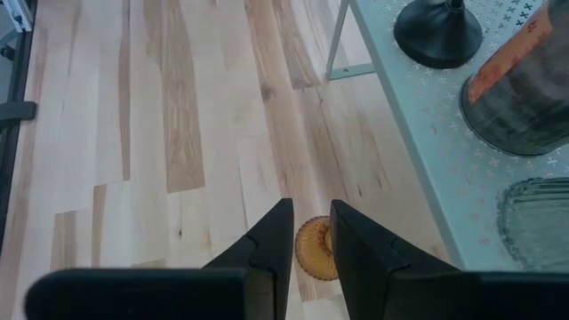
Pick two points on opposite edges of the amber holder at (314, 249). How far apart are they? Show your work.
True span ≈ 6.5 cm
Edges: (310, 219), (318, 279)
Span in the image = √((318 − 310)² + (279 − 219)²) = 61 px
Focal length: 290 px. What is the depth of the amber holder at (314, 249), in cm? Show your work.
Depth = focal length × true span / span in the image = 290 × 6.5 / 61 = 30.9 cm
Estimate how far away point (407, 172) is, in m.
0.355
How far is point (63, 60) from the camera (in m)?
0.415
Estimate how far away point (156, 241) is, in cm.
32.4
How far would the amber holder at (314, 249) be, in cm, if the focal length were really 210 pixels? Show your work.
Depth = focal length × true span / span in the image = 210 × 6.5 / 61 = 22.4 cm
